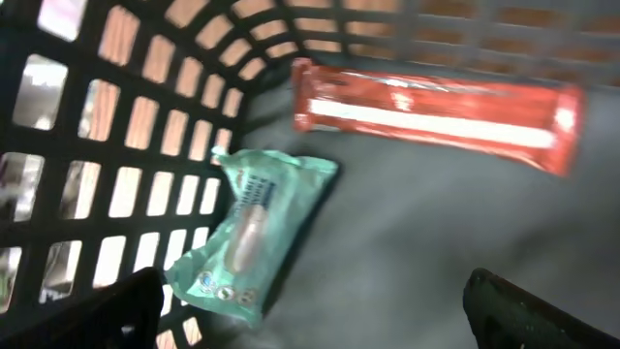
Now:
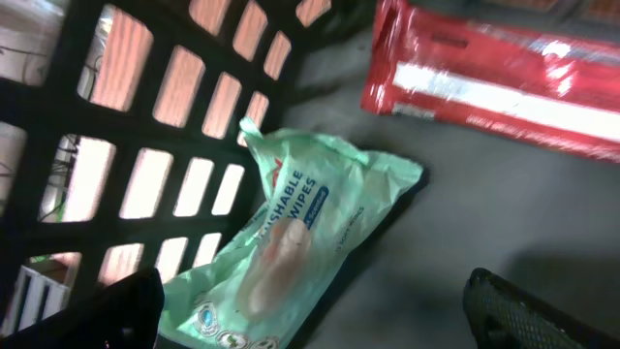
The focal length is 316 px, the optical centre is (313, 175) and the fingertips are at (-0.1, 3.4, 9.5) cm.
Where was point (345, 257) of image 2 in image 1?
[295, 231]
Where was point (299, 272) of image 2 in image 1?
[263, 239]
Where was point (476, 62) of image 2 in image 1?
[355, 94]
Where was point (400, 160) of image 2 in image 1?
[320, 160]
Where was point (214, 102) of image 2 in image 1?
[194, 138]
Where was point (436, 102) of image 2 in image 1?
[337, 121]
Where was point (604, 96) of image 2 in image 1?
[427, 107]
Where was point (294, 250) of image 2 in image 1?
[257, 225]
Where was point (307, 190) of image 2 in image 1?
[261, 186]
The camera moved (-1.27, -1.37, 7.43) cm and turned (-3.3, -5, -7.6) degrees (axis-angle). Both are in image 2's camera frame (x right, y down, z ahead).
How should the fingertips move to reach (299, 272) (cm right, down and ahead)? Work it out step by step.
Same point in image 1: (263, 239)
Lens distortion: small
Without the rotation = (263, 239) rotated by (3.3, 5, 7.6) degrees = (285, 215)
Disparity in y = 215 − 272 = -57 px
Pixels from centre = 215 − 175 = 40 px
Depth = (focal length × move down − pixels from centre × move ahead) / disparity = (316 × (-1.37) − 40 × 7.43) / (-57) = (-432.92 − 297.2) / (-57) = -730.12 / (-57) = 12.8 cm
Right of the camera = (x − centre x) × depth / focal length = (299 − 313) × 12.8 / 316 = -0.6 cm
Down from the camera = (y − centre y) × depth / focal length = (272 − 175) × 12.8 / 316 = 3.9 cm
From the fingertips = (right, down, depth) − fingertips = (-0.6, 3.9, 12.8) − (-0.1, 3.4, 9.5) = (-0.5, 0.5, 3.3) cm
Is that point where the fingertips would close? no
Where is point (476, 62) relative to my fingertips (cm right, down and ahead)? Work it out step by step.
Same point in image 1: (355, 94)
Lens distortion: small
Without the rotation = (355, 94) rotated by (3.3, 5, 7.6) degrees = (396, 81)
Disparity in x = 396 − 476 = -80 px
Pixels from centre = 396 − 313 = 83 px
Depth = (focal length × move right − pixels from centre × move ahead) / disparity = (316 × (-1.27) − 83 × 7.43) / (-80) = (-401.32 − 616.69) / (-80) = -1018.01 / (-80) = 12.7 cm
Right of the camera = (x − centre x) × depth / focal length = (476 − 313) × 12.7 / 316 = 6.6 cm
Down from the camera = (y − centre y) × depth / focal length = (62 − 175) × 12.7 / 316 = -4.5 cm
From the fingertips = (right, down, depth) − fingertips = (6.6, -4.5, 12.7) − (-0.1, 3.4, 9.5) = (6.7, -7.9, 3.2) cm
Is that point where the fingertips would close? no
